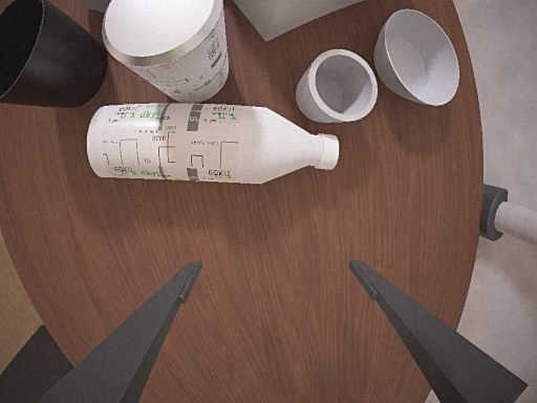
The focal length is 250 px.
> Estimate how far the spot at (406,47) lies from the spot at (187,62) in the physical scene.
roughly 25.3 centimetres
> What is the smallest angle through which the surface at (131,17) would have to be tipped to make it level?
roughly 0 degrees
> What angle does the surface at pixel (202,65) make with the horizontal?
roughly 90 degrees
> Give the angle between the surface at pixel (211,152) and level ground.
roughly 14 degrees
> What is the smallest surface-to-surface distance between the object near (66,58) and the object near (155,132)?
roughly 3.7 centimetres
